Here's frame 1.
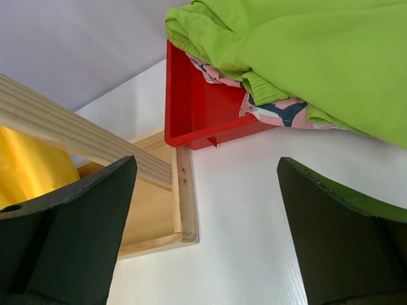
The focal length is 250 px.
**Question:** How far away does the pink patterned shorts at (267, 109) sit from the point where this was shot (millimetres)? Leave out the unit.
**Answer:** 365

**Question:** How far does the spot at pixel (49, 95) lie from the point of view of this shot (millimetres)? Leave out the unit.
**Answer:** 715

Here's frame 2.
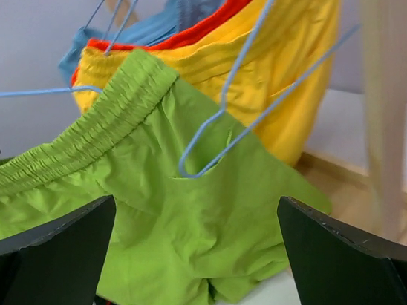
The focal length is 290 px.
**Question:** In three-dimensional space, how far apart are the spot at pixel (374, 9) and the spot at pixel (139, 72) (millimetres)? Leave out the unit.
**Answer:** 171

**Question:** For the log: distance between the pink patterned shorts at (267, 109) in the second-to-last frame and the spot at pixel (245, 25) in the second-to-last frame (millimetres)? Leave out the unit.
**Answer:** 208

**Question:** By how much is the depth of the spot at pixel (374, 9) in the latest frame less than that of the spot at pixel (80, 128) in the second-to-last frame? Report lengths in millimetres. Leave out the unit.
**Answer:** 109

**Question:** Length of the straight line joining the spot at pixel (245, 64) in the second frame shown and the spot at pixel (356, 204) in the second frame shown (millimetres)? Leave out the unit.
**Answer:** 335

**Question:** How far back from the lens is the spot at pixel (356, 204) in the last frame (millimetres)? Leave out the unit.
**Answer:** 523

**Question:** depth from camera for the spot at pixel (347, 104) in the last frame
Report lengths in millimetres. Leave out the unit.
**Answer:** 693

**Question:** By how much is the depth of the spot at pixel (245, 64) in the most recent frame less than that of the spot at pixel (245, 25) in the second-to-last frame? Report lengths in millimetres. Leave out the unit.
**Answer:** 87

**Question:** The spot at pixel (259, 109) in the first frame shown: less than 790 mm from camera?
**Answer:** Yes.

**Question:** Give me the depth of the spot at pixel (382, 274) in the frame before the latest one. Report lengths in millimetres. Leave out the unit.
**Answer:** 62

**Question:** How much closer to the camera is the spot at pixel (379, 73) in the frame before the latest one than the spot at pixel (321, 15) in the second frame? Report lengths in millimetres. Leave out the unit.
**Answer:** 86

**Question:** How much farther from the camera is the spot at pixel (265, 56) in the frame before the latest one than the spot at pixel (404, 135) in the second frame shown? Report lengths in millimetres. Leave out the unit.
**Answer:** 69

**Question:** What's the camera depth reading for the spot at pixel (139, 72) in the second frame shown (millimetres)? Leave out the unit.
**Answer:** 226

